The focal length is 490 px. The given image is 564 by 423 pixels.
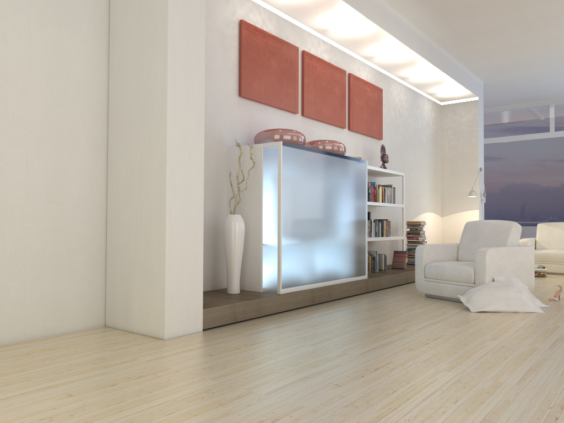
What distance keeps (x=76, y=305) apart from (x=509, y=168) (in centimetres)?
1519

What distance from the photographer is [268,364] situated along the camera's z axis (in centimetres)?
278

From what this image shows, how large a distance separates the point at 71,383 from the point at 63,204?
1.54 metres

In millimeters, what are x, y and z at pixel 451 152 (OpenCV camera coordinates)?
(3318, -1160, 9570)

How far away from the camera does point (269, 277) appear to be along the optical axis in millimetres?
4517

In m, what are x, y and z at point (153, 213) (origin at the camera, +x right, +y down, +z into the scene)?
(-0.91, 0.01, 3.46)

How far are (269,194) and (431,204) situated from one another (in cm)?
554

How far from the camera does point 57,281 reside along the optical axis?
351 centimetres

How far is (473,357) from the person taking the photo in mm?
2960

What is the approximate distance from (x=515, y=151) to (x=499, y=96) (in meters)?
6.03

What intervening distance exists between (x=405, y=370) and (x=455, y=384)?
30 centimetres

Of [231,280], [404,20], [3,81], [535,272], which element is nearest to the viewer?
[3,81]

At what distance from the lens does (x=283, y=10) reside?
5574 millimetres

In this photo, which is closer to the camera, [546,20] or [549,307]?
[549,307]

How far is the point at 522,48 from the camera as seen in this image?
302 inches

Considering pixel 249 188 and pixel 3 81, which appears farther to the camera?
pixel 249 188

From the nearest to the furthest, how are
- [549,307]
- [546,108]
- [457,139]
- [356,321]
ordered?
[356,321], [549,307], [457,139], [546,108]

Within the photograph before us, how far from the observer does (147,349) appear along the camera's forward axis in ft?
10.2

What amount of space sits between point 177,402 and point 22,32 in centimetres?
271

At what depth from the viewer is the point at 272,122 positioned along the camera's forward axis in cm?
546

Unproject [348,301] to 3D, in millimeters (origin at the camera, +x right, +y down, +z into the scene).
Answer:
(700, 936, 5110)

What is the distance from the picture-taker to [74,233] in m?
3.61

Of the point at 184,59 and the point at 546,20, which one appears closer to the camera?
the point at 184,59
